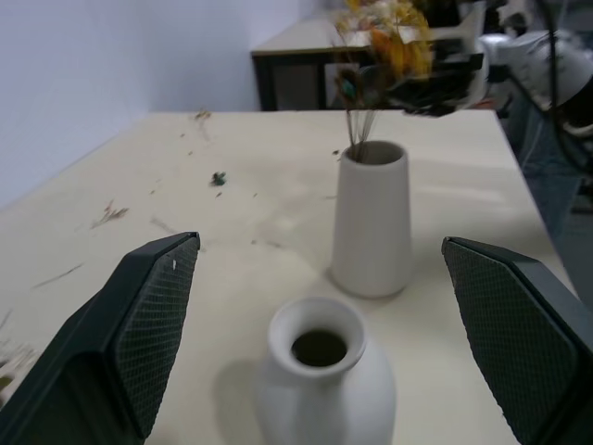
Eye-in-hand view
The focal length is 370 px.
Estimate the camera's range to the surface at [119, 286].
approximately 6.9 centimetres
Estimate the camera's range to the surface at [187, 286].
approximately 9.3 centimetres
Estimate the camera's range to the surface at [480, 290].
approximately 8.5 centimetres
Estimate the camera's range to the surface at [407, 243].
approximately 32.0 centimetres
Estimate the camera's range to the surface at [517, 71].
approximately 33.5 centimetres
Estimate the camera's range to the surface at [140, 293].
approximately 6.7 centimetres
